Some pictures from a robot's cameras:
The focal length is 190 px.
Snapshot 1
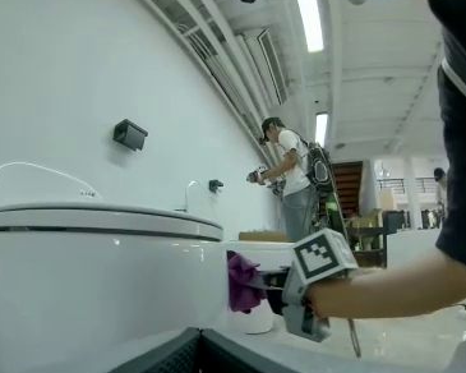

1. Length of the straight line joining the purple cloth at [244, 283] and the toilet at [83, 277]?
roughly 0.286 m
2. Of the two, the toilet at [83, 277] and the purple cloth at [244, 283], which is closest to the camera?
the toilet
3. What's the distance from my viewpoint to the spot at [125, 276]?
roughly 0.123 m
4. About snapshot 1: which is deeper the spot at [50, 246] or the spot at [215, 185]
the spot at [215, 185]
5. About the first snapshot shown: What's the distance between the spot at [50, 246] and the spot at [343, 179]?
roughly 6.305 m
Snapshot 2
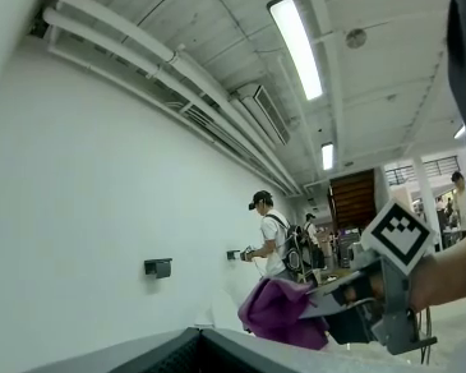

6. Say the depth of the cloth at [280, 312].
roughly 0.193 m
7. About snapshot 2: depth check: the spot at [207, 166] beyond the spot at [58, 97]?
yes
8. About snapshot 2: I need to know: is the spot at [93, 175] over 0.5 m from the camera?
yes
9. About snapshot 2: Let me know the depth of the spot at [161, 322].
roughly 1.062 m
